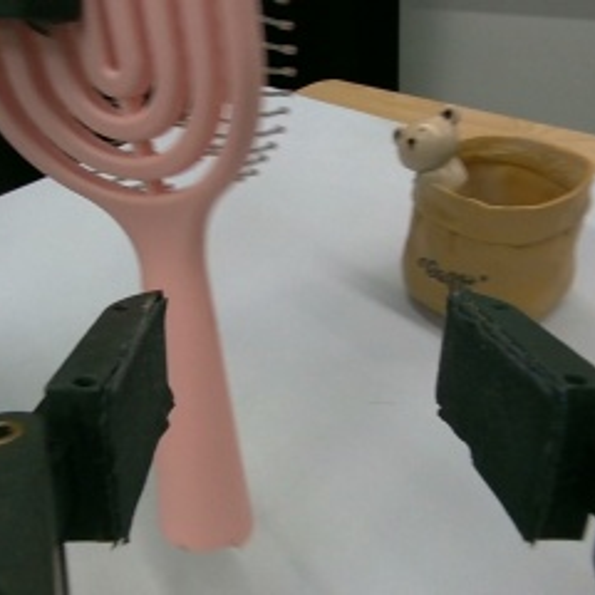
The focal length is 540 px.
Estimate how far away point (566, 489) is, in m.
0.074
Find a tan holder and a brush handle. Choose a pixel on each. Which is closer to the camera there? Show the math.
Tan holder: pixel (492, 241), depth ≈ 23.5 cm
Brush handle: pixel (204, 494), depth ≈ 15.8 cm
Compare the depths: 15.8 < 23.5
Closer: brush handle
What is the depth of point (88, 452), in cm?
7.0
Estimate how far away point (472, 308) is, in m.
0.095
